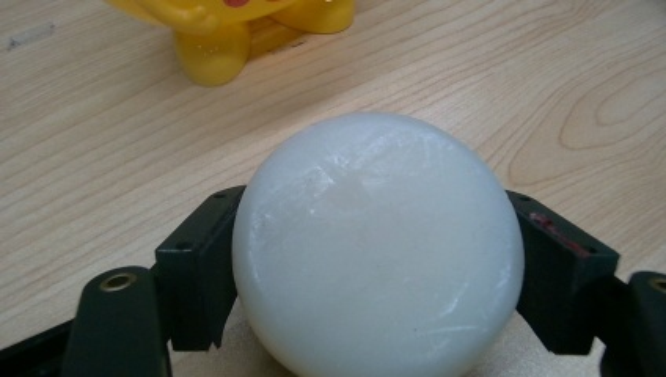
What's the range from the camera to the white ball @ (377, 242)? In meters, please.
0.070 m or so.

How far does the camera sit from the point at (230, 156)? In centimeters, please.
Close to 13.5 cm.

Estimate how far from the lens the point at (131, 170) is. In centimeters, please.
Around 13.3 cm.

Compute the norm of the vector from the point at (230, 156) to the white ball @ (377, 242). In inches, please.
That's roughly 3.4 in.

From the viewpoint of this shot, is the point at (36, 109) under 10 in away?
Yes.

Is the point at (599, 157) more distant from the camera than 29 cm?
No.

